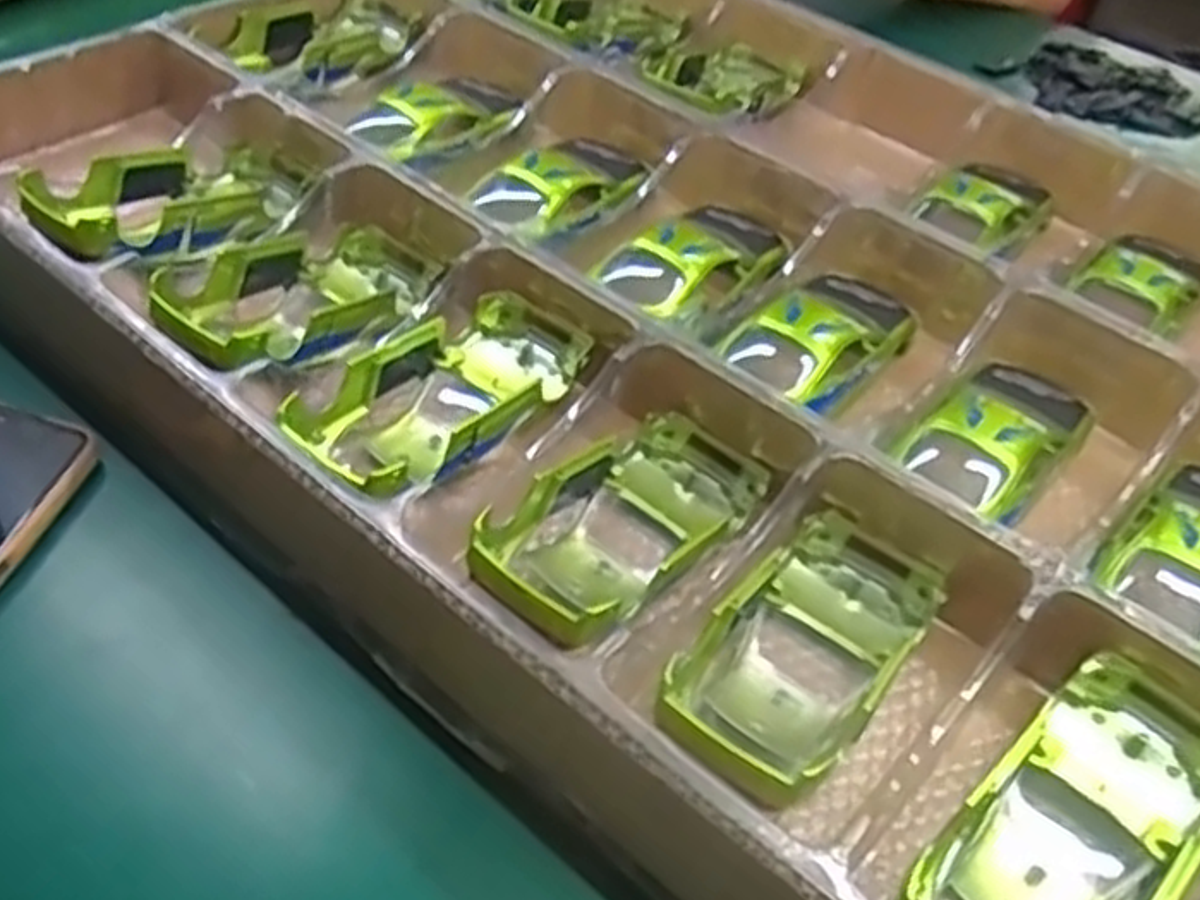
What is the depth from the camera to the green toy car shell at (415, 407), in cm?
43.8
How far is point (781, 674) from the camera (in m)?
0.349
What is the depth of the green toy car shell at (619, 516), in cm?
40.4
